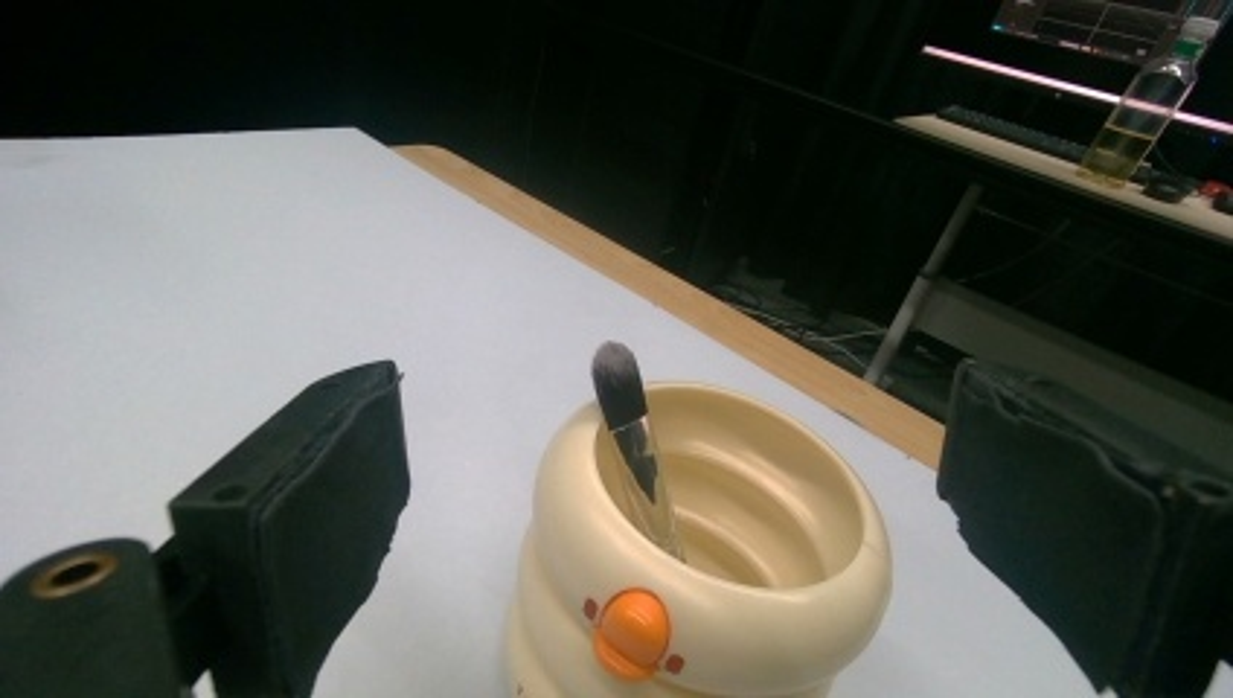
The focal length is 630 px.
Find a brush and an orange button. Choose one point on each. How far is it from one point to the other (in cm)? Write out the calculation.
Brush: at (632, 437), depth ~ 18.4 cm
Orange button: at (635, 629), depth ~ 14.0 cm
Gap in the image plane ~ 3.7 cm
Depth gap = 18.4 - 14.0 = 4.4 cm
Distance = sqrt(gap in the image plane**2 + depth gap**2) = sqrt(3.7**2 + 4.4**2) = 5.7 cm
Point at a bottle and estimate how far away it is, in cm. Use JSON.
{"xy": [1147, 111], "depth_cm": 100.6}
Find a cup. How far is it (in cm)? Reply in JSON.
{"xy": [699, 580], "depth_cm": 14.4}
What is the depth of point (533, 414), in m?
0.34
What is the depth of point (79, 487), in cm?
23.7
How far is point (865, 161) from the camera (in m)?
1.88
